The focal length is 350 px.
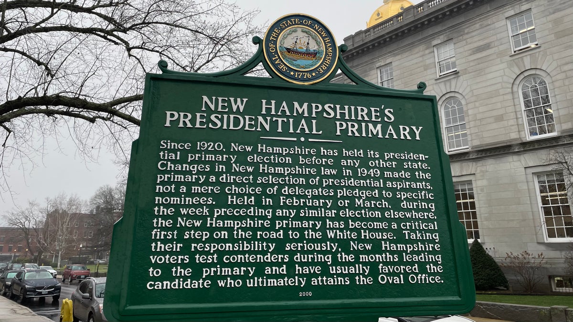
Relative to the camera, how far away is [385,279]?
2805 mm

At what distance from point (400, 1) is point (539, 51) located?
1925cm

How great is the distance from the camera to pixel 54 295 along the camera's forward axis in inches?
695

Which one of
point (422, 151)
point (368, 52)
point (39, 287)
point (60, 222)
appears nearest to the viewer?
point (422, 151)

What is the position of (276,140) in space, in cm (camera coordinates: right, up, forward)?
(-9, 19, 314)

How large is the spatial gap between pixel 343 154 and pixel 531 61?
18524mm

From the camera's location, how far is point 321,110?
3.33 meters

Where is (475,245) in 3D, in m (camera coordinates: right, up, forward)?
(8.54, -3.84, 15.62)

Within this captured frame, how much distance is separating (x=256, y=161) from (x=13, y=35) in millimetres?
7661

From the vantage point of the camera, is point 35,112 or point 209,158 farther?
point 35,112

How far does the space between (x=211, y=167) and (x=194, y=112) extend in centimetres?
55

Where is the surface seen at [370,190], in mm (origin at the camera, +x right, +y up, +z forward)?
(759, -267, 3113)

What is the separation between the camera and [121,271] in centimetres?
250

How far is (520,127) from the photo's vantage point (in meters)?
16.9

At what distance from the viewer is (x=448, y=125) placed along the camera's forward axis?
1959 centimetres

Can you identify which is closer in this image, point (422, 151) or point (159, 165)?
point (159, 165)

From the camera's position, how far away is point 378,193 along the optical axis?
3111mm

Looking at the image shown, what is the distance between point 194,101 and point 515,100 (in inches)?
743

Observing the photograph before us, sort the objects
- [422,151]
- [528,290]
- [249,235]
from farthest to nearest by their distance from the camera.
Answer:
[528,290] > [422,151] > [249,235]

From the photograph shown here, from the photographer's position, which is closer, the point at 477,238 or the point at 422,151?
the point at 422,151

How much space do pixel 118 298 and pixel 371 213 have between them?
207 cm

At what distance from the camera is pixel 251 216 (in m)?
2.82

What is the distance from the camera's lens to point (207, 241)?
266 cm
